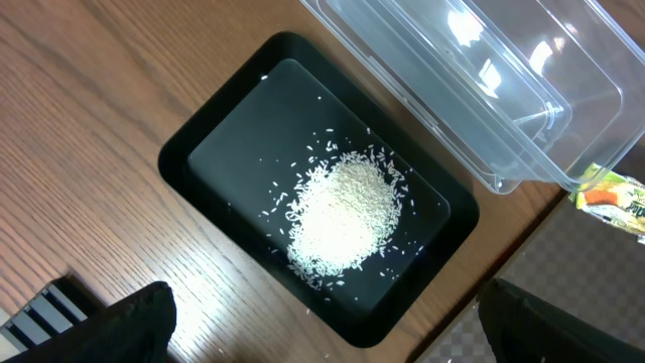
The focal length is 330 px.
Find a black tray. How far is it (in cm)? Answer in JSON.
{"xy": [289, 97], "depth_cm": 34.9}
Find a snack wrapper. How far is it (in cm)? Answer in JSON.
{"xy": [612, 201], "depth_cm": 35.9}
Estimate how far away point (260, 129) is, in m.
0.343
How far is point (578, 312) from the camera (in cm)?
37.0
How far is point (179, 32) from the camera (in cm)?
34.2
